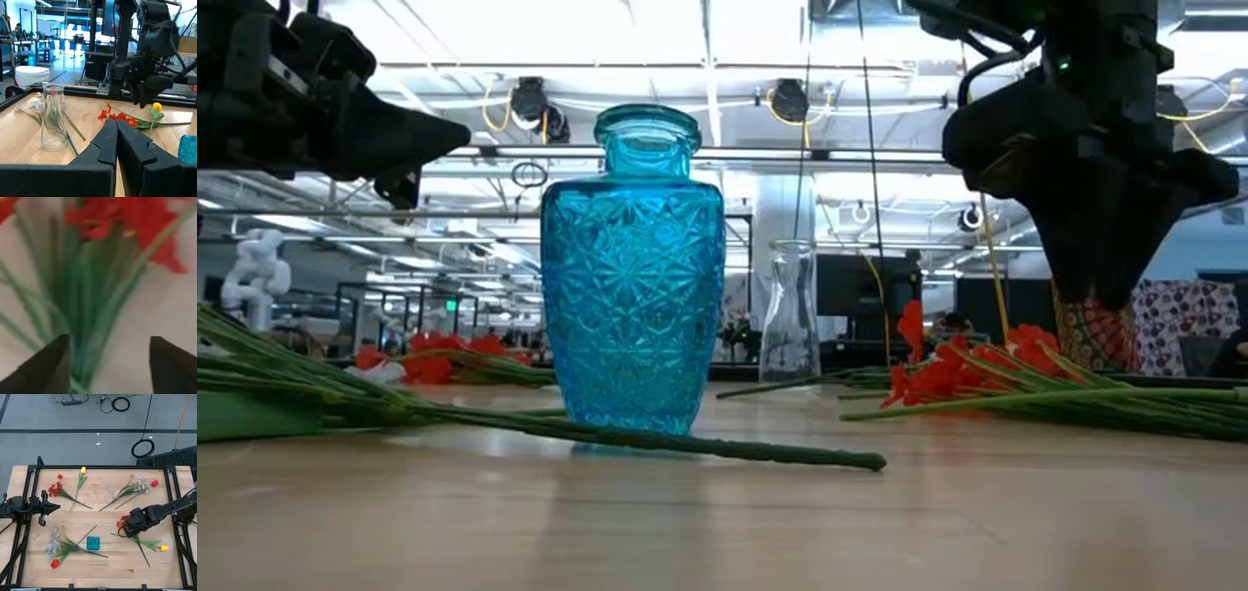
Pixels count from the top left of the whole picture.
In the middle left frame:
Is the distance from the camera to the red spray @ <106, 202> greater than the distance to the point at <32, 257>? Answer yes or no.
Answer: No.
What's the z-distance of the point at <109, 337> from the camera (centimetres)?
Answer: 17.6 centimeters.
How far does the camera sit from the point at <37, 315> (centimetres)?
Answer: 17.3 centimeters.
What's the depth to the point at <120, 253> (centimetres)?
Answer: 15.6 centimeters.
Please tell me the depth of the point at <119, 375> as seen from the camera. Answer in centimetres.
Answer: 18.4 centimeters.
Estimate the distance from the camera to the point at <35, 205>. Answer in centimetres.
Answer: 15.3 centimeters.
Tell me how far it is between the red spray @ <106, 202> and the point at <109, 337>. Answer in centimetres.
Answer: 8.3 centimeters.
